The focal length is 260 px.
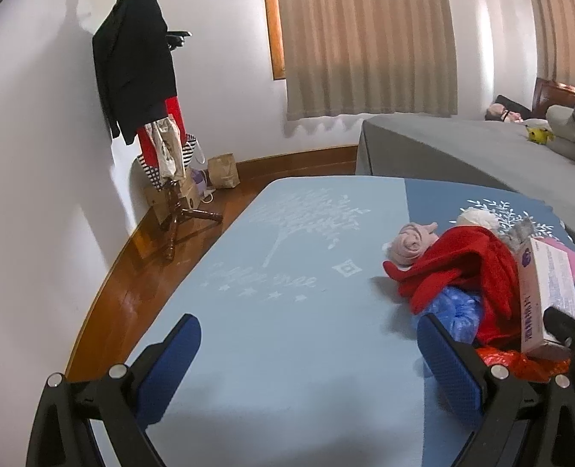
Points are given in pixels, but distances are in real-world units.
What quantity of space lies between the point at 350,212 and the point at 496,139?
126.9cm

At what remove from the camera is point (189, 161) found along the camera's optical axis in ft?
5.277

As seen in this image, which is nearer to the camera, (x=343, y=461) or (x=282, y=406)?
(x=343, y=461)

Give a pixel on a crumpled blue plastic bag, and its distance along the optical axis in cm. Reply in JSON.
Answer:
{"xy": [458, 311], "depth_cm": 17.1}

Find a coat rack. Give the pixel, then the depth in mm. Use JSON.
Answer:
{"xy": [174, 215], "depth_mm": 1444}

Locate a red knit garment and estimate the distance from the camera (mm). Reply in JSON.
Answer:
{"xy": [462, 272], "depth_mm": 177}

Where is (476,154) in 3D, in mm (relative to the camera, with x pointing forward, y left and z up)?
(780, -710, 313)

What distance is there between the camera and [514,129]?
53.93 inches

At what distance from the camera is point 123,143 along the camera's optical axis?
4.101 ft

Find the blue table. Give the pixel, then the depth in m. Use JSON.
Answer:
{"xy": [265, 332], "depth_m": 0.232}

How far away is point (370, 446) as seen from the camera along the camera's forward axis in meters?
0.128

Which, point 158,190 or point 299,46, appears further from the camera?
point 299,46

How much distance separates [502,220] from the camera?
318mm

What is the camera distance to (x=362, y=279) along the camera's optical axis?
0.271 meters

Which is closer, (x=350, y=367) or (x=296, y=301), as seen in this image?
(x=350, y=367)

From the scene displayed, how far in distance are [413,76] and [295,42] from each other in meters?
1.052

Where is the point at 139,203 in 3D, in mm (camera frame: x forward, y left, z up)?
(1441, 921, 195)

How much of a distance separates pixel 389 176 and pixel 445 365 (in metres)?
1.507

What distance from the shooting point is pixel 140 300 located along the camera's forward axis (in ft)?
3.684

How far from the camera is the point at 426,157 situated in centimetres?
103.1

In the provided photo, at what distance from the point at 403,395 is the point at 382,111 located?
89.67 inches

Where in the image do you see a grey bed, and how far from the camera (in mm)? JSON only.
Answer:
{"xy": [501, 161], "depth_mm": 708}
